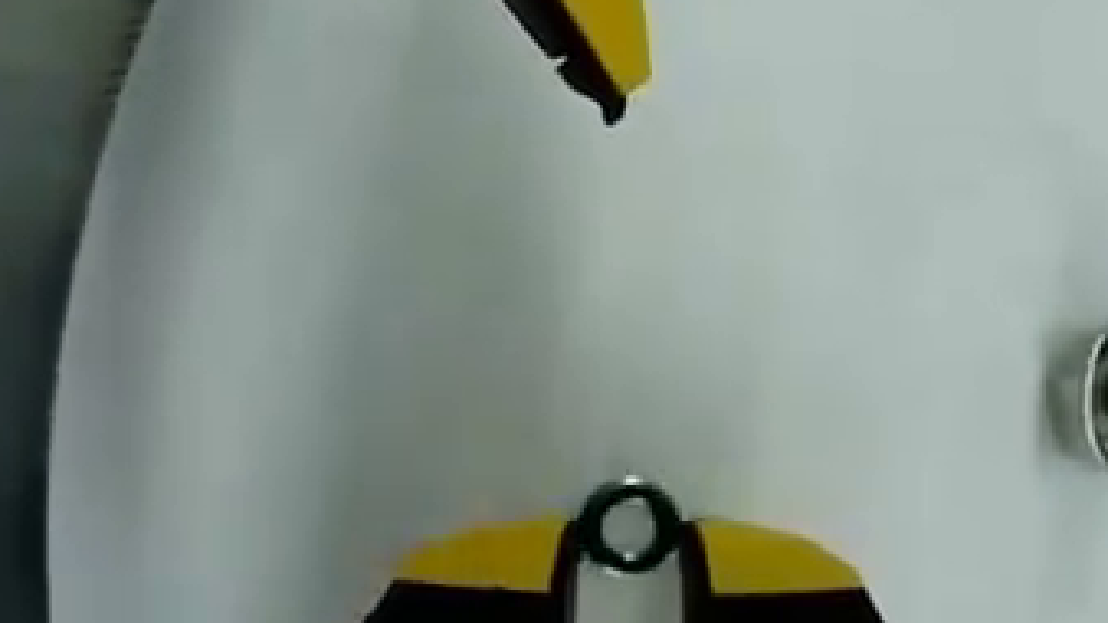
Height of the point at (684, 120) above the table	0 cm
